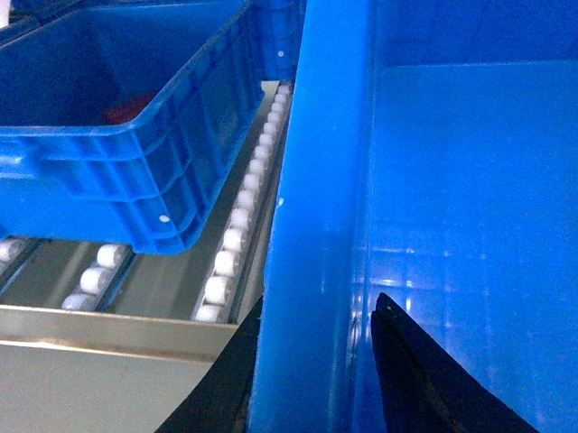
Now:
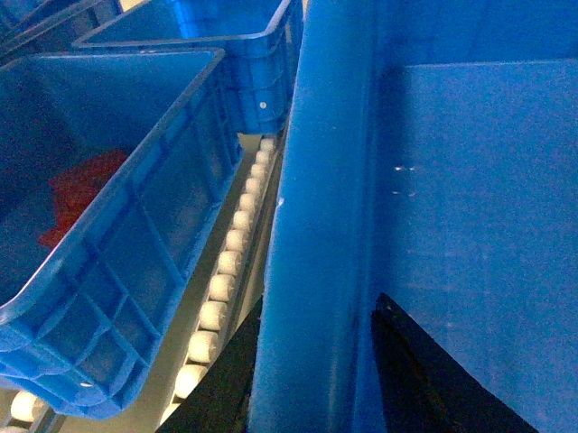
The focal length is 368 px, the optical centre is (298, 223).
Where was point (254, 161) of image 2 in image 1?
[271, 107]
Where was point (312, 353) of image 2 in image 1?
on the gripper
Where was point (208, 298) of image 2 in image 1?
[241, 194]
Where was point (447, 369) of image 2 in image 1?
on the gripper
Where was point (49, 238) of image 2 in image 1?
hidden
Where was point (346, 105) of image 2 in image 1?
moved
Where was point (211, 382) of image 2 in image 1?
on the gripper
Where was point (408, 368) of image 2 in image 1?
on the gripper
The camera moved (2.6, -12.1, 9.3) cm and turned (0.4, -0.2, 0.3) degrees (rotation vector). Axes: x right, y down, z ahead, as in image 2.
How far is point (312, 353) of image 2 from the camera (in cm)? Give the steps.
In image 1: it moves with the camera, so can't triangulate
Estimated depth: about 6.4 cm
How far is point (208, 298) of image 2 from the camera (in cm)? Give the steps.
In image 1: (241, 194)
Lens distortion: small
Corrected for the turn = (241, 194) rotated by (-0.4, 0.2, -0.3) degrees = (242, 197)
Disparity in y = 197 - 298 = -101 px
Pixels from centre = 197 - 223 = -26 px
Depth = (focal length * move down - pixels from centre * move ahead) / disparity = (368 * (-12.1) - (-26) * 9.3) / (-101) = (-4452.8 - (-241.8)) / (-101) = -4211 / (-101) = 41.7 cm
